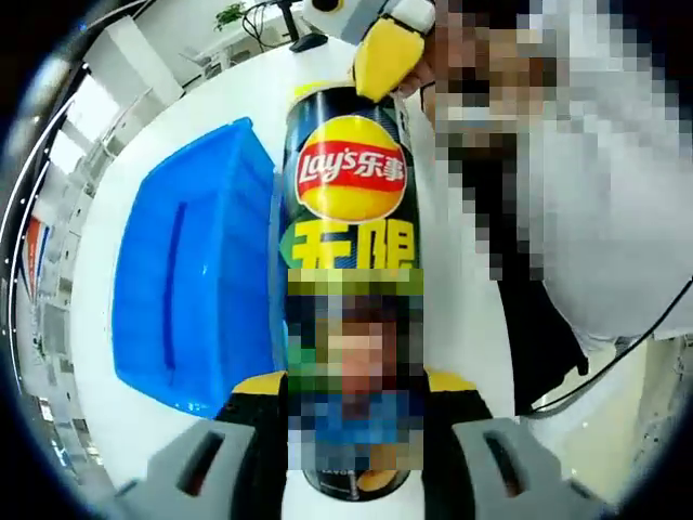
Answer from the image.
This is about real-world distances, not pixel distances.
Q1. How far do you reckon the spot at pixel (356, 153) is from the spot at pixel (314, 364)?
A1. ~0.083 m

Q2. Find the depth of the spot at pixel (380, 450).
A2. ~0.072 m

Q3. Between the spot at pixel (379, 384) and the spot at pixel (214, 174), which is further from where the shot was taken?
A3. The spot at pixel (214, 174)

Q4. Need the closer of the spot at pixel (271, 244) and the spot at pixel (356, 153) to the camera.
A4. The spot at pixel (356, 153)

